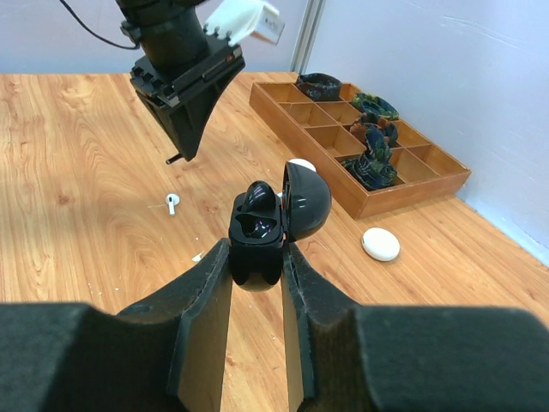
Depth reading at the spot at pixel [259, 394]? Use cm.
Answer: 27.9 centimetres
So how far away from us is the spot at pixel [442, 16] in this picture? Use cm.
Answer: 58.4 centimetres
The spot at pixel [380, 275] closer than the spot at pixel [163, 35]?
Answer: no
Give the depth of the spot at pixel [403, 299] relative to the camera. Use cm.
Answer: 39.2 centimetres
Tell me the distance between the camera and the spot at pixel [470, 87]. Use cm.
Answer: 57.3 centimetres
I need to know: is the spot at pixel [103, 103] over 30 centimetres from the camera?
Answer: yes
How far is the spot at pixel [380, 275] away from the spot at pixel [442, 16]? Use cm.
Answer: 48.4 centimetres
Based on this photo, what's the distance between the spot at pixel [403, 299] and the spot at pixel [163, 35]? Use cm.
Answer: 37.2 centimetres
